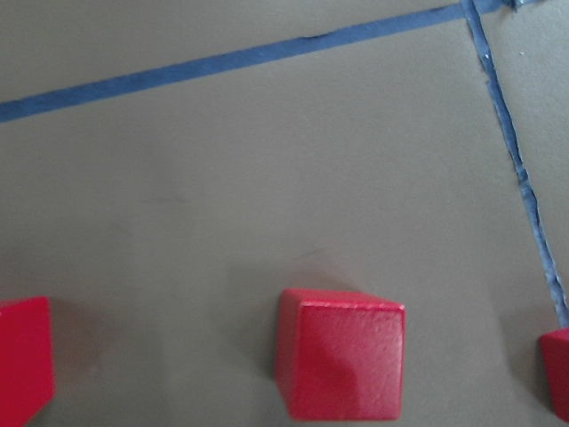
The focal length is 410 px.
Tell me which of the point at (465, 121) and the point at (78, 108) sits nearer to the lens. the point at (78, 108)
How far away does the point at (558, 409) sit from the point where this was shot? around 24.0 centimeters
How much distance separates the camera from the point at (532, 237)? around 25.3 centimeters
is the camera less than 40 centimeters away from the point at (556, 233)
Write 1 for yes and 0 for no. 1
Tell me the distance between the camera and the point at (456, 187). around 24.7 centimeters
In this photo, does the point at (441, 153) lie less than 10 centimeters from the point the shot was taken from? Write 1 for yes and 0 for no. 0
